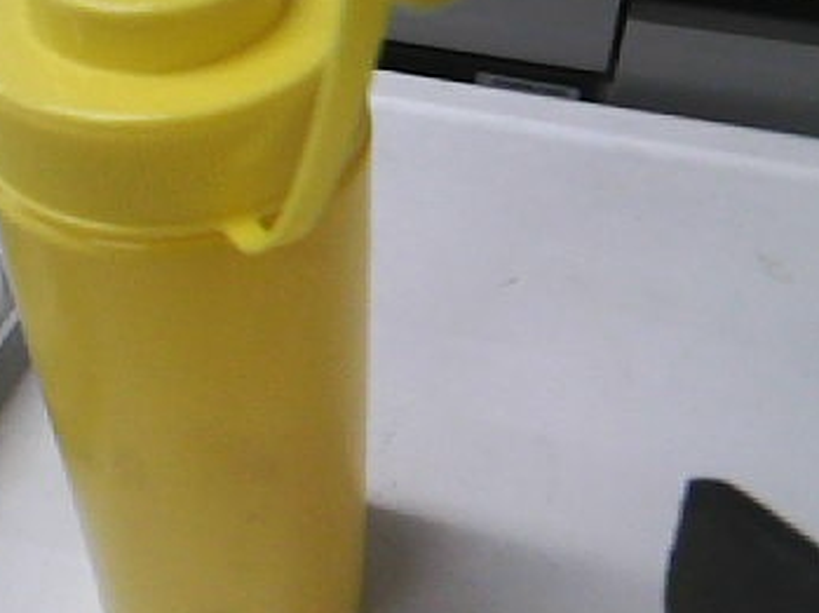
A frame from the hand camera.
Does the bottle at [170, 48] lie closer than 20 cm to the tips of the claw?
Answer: yep
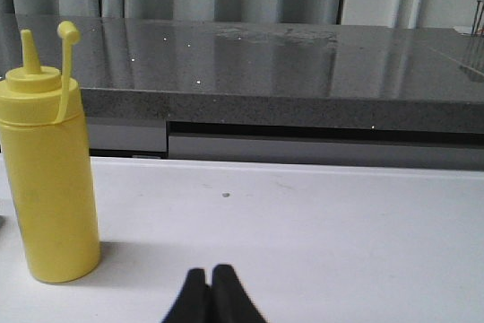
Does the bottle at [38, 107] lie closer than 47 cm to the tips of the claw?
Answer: yep
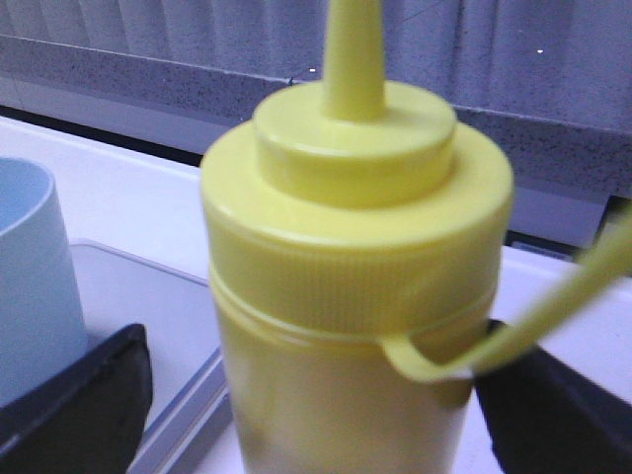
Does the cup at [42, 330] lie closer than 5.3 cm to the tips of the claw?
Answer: nope
